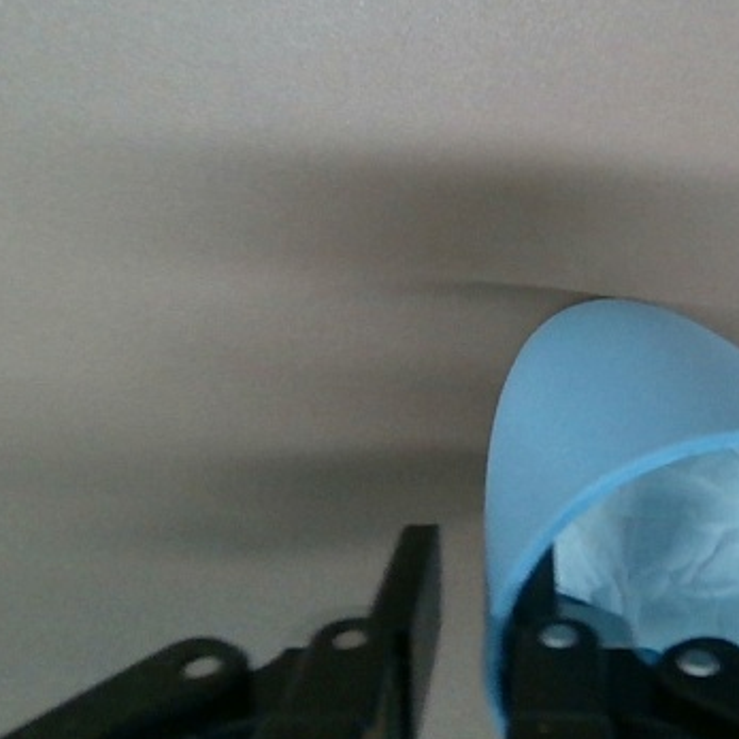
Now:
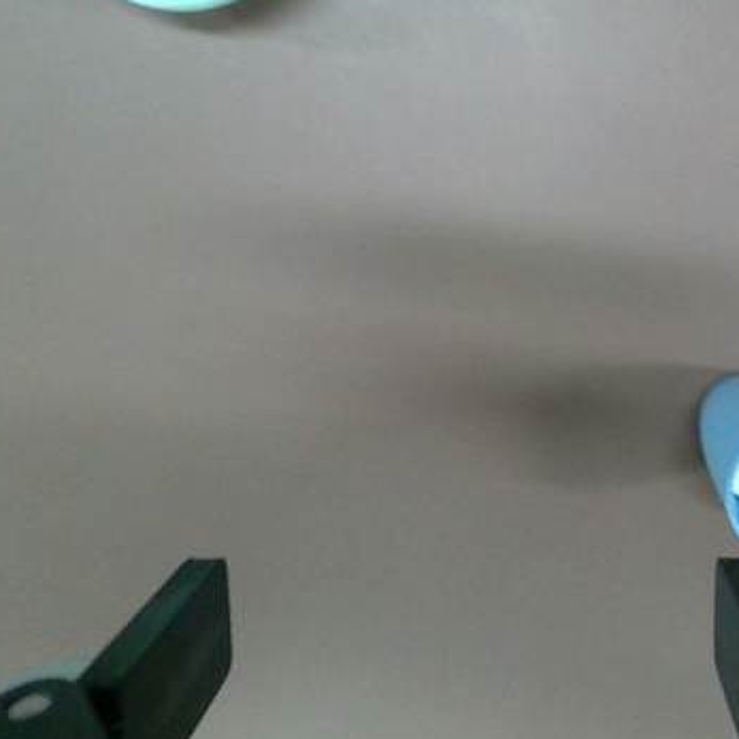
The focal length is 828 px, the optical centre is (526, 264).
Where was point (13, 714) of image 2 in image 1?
on the gripper
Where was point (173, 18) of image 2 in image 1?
out of view
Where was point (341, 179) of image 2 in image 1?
out of view
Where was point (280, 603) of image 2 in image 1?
out of view
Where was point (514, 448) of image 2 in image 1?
[100, 493]
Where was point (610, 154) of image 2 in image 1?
out of view
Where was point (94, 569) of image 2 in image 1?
out of view
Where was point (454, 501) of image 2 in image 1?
out of view
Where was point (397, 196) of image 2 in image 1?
out of view
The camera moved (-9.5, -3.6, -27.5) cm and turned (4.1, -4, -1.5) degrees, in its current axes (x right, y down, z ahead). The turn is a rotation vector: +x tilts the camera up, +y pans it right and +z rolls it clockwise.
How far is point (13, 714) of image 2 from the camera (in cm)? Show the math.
Same point in image 1: it moves with the camera, so can't triangulate
Estimated depth ≈ 10.1 cm
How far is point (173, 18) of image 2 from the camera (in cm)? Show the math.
Same point in image 1: out of view, so can't triangulate
Estimated depth ≈ 44.3 cm
